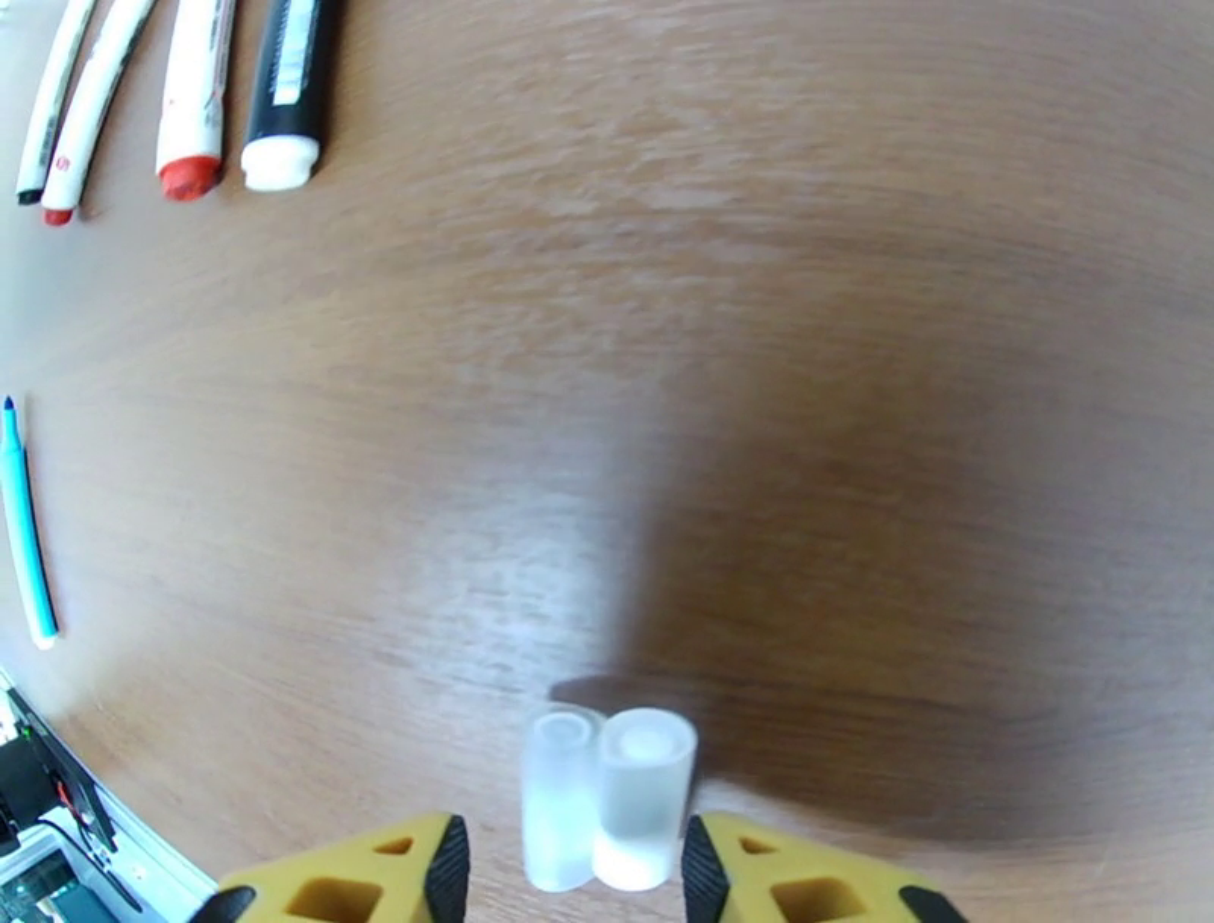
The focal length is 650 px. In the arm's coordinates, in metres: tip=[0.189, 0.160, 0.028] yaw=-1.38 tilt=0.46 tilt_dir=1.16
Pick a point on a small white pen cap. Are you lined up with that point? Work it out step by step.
Small white pen cap: at (562, 735)
Spot straight below the gripper: (614, 813)
Offset right in the picture ≈ -0.011 m
Offset up in the picture ≈ 0.009 m
Picture right, in the arm's axes = (cos(yaw), sin(yaw)) = (cos(-1.38), sin(-1.38)) = (0.190, -0.982)
Picture up, in the arm's axes = (-sin(yaw), cos(yaw)) = (0.982, 0.190)
Move = offset right · picture right + offset up · picture up = -0.011 · (0.190, -0.982) + 0.009 · (0.982, 0.190) = (0.007, 0.013) m
Goal = tip + move = (0.189, 0.160) + (0.007, 0.013) = (0.196, 0.173) m
Distance to move = √(0.007² + 0.013²) = 0.015 m
Lined up (within 0.02 m)? 0.015 < 0.02, so yes
